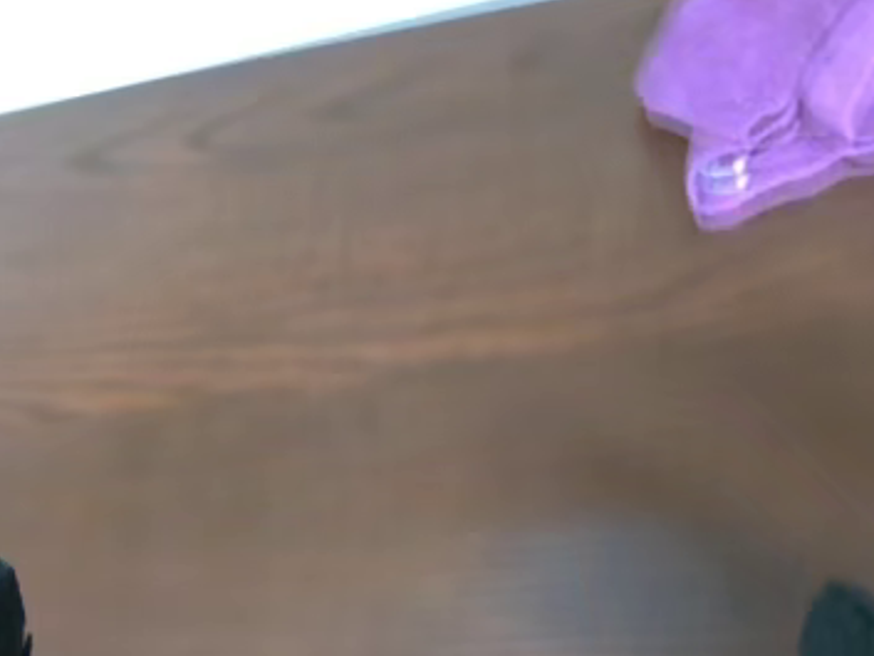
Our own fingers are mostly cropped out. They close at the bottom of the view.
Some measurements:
Prompt: To aim the TCP right at the purple cloth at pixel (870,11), is that up or down in the image?
Response: Up.

Prompt: Lateral offset direction of the purple cloth relative to the TCP: left or right?
Response: Right.

Prompt: how far ahead along the gripper direction is the purple cloth
Spell it out.
Response: Thirty-eight centimetres.

